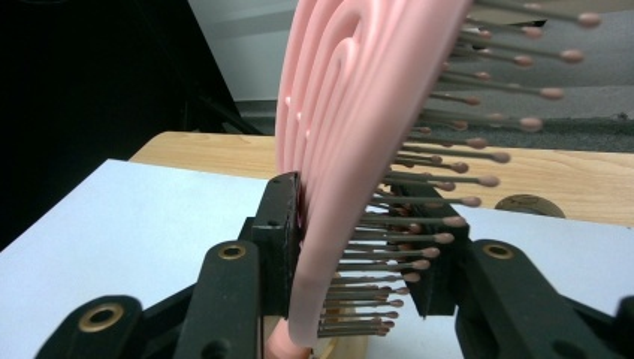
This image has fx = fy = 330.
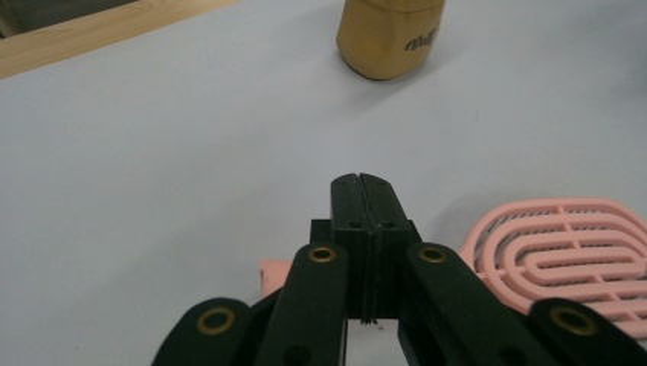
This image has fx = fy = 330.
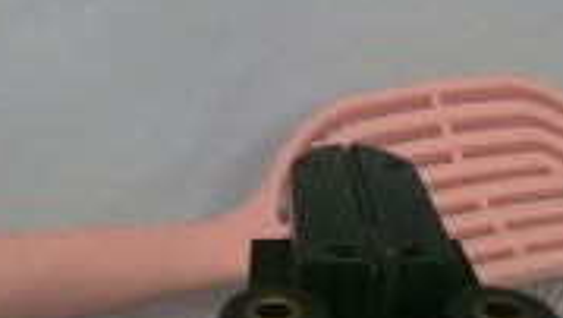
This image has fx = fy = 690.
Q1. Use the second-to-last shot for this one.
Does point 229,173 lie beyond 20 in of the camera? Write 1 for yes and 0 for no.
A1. 0

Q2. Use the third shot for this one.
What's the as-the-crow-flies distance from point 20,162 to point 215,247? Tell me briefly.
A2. Looks like 3.2 in.

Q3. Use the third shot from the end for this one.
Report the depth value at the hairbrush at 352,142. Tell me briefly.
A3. 2.0 in.

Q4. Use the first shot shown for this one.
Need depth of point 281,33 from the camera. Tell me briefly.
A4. Close to 52.9 in.

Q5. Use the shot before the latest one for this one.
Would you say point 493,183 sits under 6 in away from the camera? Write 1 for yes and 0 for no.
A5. 0

